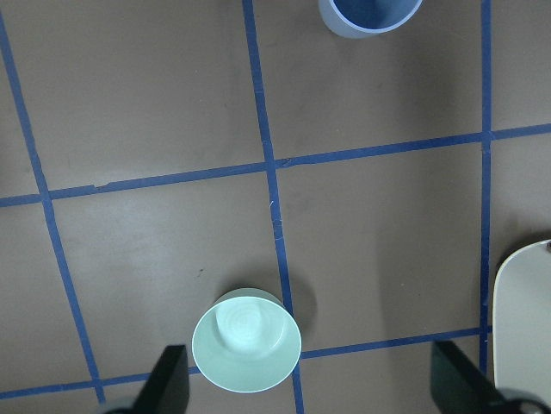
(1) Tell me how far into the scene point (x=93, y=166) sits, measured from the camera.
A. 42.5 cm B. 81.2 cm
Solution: A
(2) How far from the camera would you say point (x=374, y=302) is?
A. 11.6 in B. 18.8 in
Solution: B
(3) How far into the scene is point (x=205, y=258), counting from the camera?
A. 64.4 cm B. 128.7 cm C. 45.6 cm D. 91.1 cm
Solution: C
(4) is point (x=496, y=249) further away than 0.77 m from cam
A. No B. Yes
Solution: A
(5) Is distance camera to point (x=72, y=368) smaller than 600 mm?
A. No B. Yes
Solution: B
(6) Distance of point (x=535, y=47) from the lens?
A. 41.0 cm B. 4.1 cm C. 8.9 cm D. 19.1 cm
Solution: A
